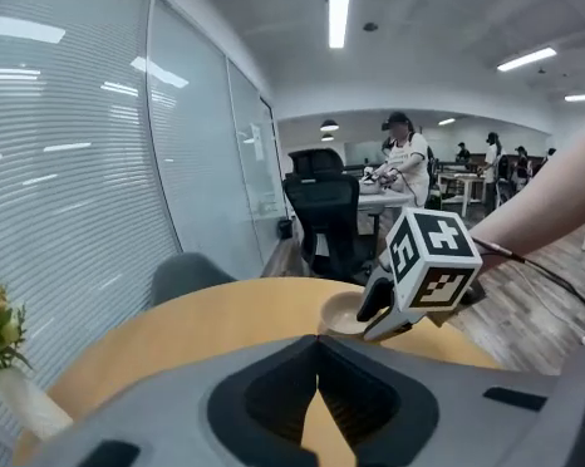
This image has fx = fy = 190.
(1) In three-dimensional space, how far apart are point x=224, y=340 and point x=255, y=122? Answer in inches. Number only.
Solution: 110.9
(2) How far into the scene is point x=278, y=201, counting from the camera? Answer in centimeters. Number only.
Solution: 340.8
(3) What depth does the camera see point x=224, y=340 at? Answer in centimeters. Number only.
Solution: 37.5
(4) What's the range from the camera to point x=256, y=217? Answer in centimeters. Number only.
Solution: 225.1
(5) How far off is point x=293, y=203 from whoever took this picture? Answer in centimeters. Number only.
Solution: 124.1
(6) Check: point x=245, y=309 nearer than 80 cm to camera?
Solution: Yes.
